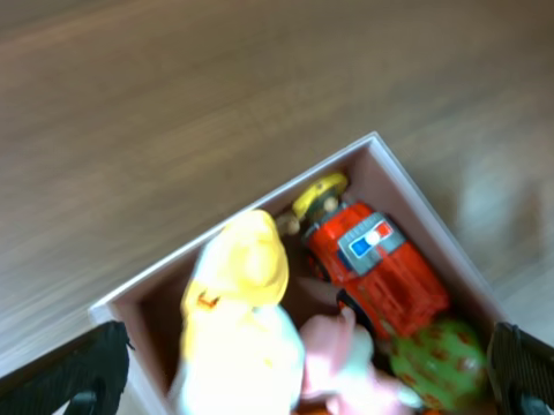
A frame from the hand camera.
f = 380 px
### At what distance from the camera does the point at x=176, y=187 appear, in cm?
31.6 cm

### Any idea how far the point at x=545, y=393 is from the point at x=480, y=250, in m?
0.286 m

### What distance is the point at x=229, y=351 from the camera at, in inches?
8.5 in

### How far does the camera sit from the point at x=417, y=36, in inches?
14.8 in

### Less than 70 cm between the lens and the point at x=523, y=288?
yep

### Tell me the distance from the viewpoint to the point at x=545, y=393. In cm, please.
6.8 cm

